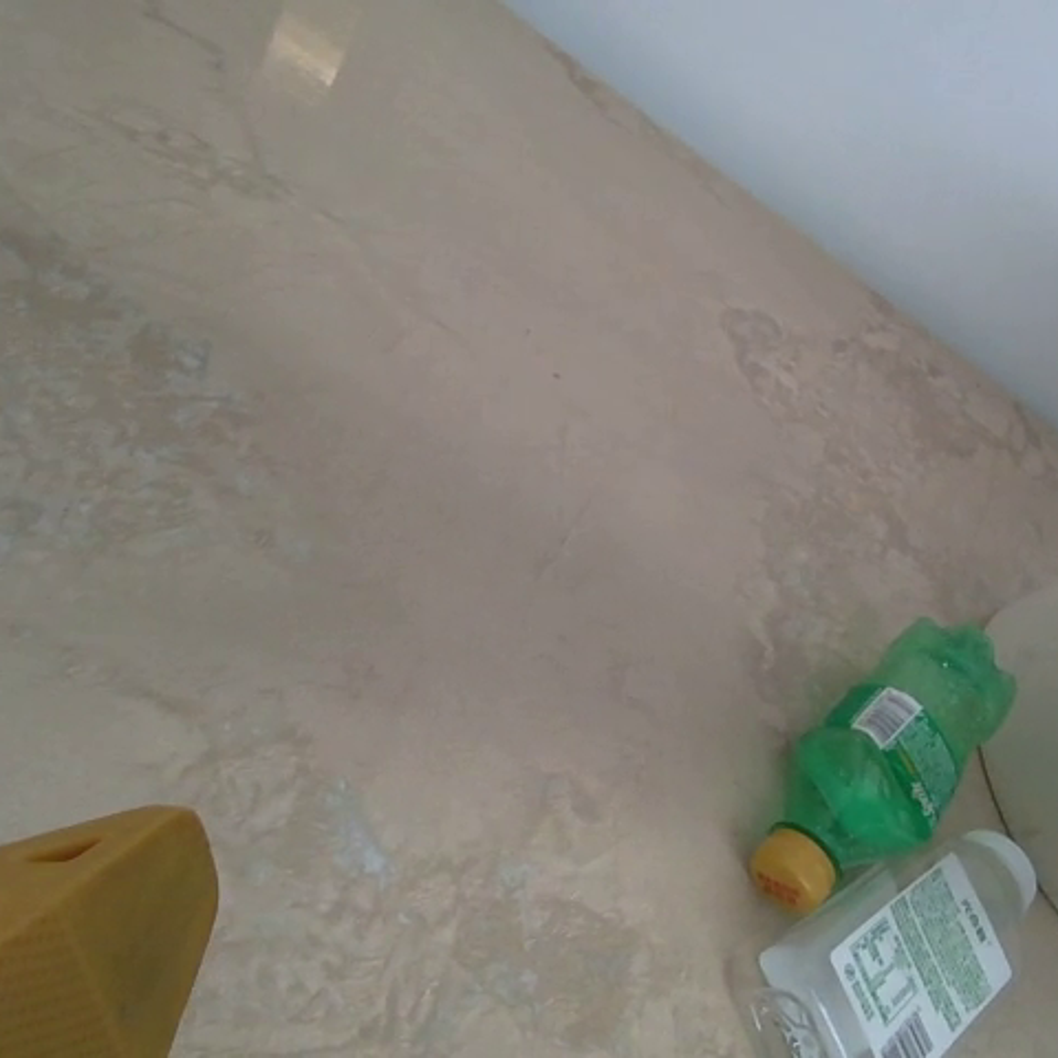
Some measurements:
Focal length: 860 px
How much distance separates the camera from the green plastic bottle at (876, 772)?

I'd estimate 34.4cm.

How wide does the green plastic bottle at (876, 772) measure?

Probably around 6.0cm.

